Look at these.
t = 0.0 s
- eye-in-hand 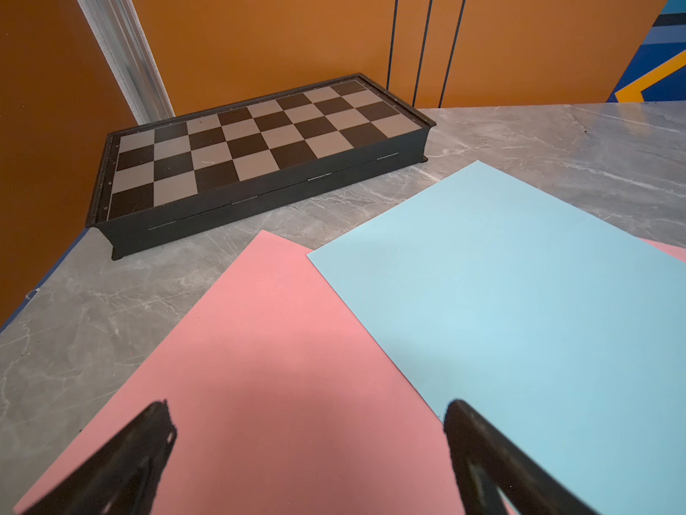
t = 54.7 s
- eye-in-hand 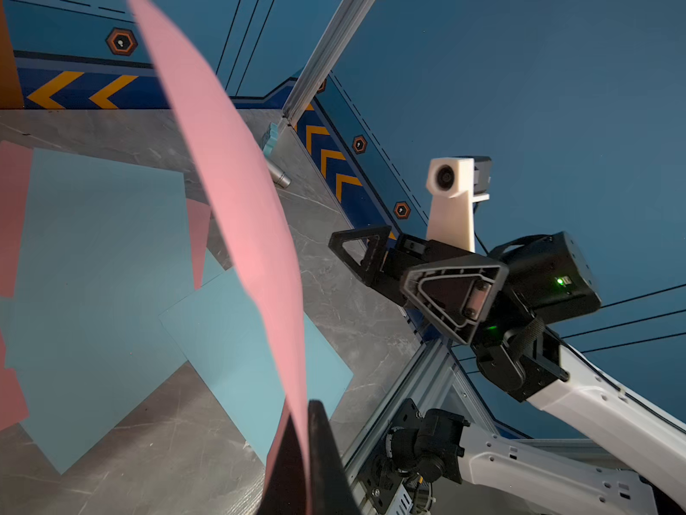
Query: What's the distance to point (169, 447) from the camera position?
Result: 34.7 cm
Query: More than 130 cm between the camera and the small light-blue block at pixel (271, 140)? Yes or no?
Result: no
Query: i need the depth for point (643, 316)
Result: 56.4 cm
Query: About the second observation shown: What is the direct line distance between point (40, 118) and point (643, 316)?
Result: 104.1 cm
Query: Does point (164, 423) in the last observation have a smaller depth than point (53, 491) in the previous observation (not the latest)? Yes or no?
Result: no
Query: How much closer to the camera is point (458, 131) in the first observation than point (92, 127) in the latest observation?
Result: 8.6 cm
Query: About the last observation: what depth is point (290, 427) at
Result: 8.0 cm
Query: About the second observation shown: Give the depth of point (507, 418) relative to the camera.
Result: 78.0 cm
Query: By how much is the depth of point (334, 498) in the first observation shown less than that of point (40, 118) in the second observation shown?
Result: 25.7 cm
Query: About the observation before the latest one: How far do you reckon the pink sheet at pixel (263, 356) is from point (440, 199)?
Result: 19.8 cm
